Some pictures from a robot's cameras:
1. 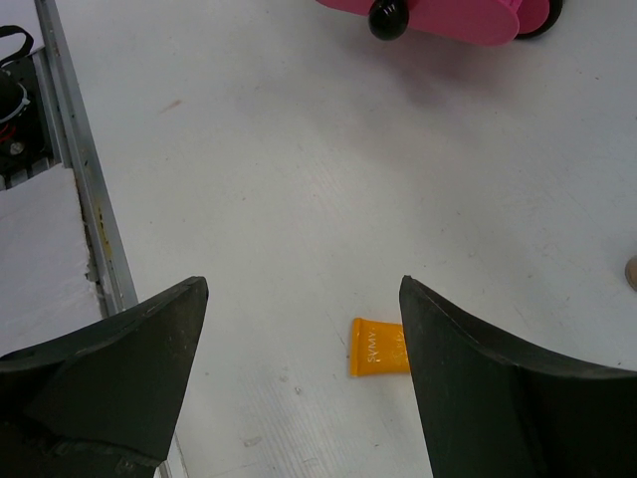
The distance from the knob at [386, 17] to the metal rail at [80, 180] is 384 millimetres.
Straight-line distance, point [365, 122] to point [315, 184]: 85 millimetres.
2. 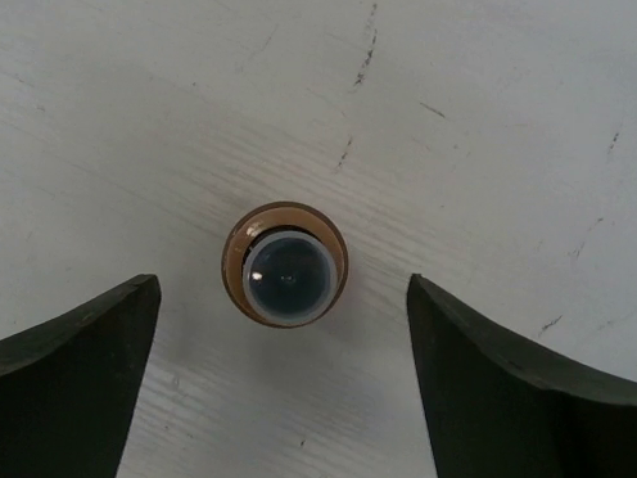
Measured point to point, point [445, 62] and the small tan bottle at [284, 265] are 129 millimetres apart.
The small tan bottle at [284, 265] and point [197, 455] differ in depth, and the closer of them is the small tan bottle at [284, 265].
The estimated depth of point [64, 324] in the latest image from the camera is 102 millimetres.
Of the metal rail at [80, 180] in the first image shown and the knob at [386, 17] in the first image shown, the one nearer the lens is the knob.
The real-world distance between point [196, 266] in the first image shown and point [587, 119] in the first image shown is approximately 386 millimetres.
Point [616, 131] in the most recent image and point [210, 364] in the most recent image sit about 187 millimetres from each other.
